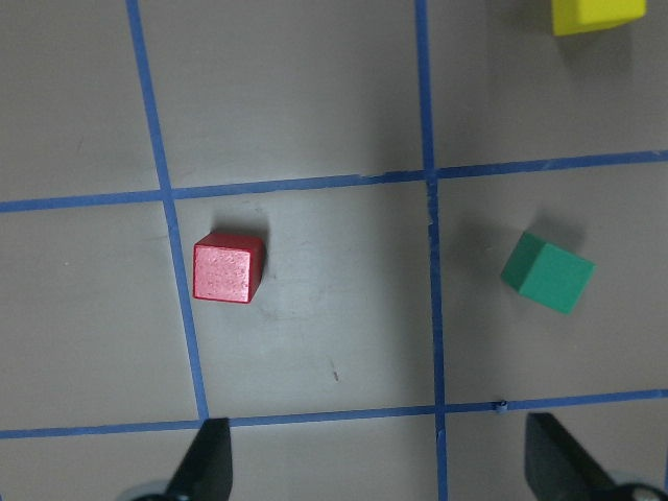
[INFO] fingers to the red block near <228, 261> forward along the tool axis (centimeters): 24
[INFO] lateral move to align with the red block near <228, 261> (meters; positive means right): -0.10
